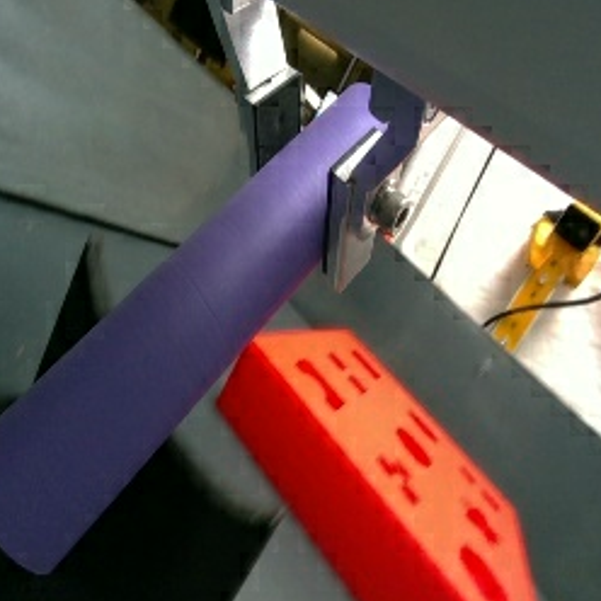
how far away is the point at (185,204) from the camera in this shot 463 mm
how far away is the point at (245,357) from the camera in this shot 270 mm
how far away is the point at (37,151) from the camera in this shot 306 mm
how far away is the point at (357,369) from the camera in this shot 383 mm
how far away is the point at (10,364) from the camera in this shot 189 mm
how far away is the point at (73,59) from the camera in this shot 348 mm
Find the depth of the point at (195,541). 126 mm
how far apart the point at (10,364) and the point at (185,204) 297 mm
